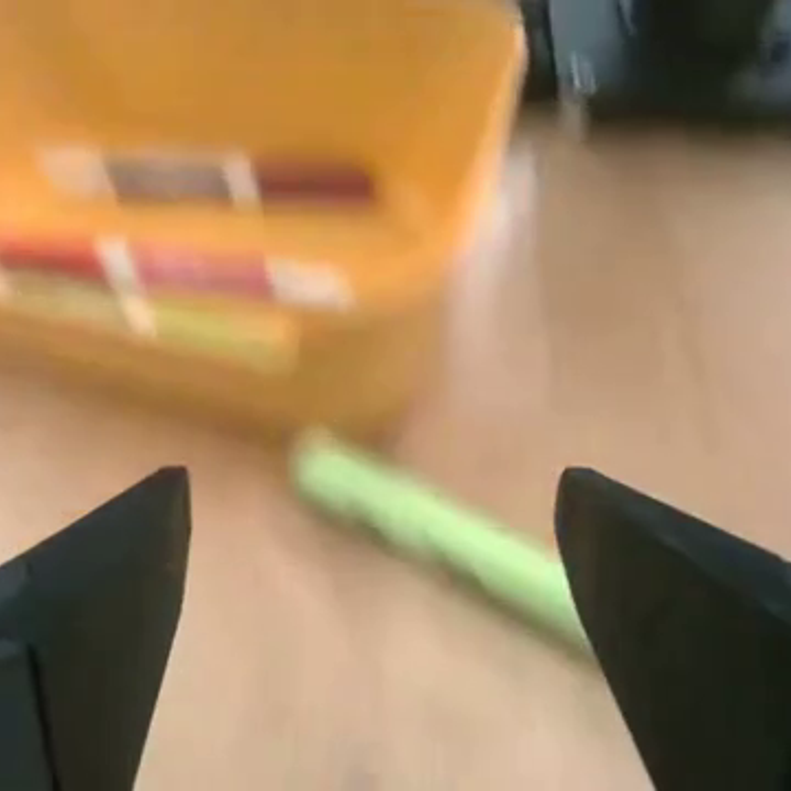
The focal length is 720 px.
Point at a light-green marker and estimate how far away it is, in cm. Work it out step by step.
Location: (436, 535)
Opposite edges: (435, 564), (467, 507)
Size in pixels = √((467 - 435)² + (564 - 507)²) = 65 px
Actual size ≈ 1.8 cm
Distance from the camera = focal length · actual size / size in pixels = 720 · 1.8 / 65 = 19.9 cm
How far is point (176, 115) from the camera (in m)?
0.286
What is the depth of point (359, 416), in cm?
21.5
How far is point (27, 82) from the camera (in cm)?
27.8
